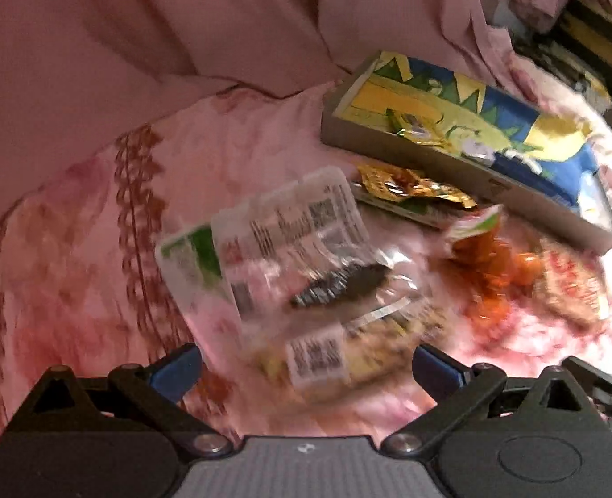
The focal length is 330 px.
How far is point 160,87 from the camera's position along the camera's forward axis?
36.0 cm

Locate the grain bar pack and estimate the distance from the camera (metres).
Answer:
(341, 353), 0.182 metres

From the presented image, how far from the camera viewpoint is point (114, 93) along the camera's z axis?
32.8 centimetres

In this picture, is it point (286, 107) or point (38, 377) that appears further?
point (286, 107)

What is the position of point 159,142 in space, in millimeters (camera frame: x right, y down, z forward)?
(-149, -110, 303)

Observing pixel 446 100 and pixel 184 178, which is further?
pixel 446 100

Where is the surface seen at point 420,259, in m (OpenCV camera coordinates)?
(0.094, 0.008, 0.260)

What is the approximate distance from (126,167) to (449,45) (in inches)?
21.52

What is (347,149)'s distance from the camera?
329 millimetres

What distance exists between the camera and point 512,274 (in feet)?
0.800

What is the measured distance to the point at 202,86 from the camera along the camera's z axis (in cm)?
37.1

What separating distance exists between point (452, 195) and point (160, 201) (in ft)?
0.845

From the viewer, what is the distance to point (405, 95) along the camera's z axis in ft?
1.359

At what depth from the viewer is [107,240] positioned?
238 mm

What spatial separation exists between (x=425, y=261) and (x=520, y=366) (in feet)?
0.391

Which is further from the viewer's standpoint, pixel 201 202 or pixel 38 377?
pixel 201 202

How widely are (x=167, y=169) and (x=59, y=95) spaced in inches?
8.11

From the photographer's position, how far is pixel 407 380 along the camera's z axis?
0.649ft
